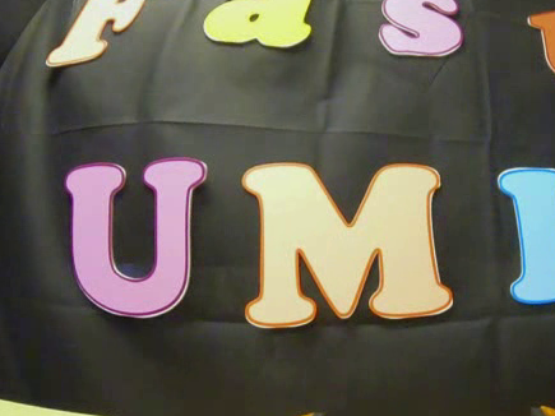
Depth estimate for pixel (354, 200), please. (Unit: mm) around 671 millimetres
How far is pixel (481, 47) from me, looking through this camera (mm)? around 726 millimetres
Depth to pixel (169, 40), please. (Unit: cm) around 77.2 centimetres
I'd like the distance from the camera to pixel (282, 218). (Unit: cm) around 67.0 centimetres
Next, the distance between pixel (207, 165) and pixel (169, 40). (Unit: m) around 0.336 metres
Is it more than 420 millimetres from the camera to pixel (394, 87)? yes
